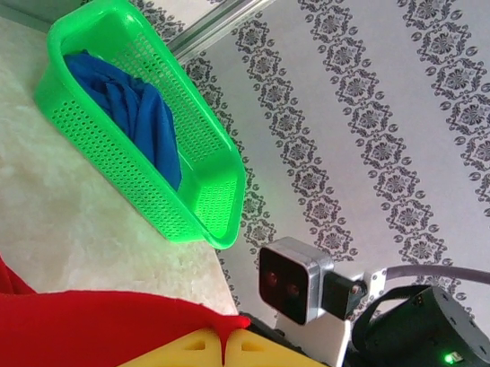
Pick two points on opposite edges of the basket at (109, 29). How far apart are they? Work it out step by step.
Real size ≈ 36.9 cm
Edges: (58, 20), (232, 243)
Apparent size = √((232 − 58)² + (243 − 20)²) = 283 px
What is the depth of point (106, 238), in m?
0.473
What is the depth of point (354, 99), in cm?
60.6
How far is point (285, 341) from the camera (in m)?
0.236
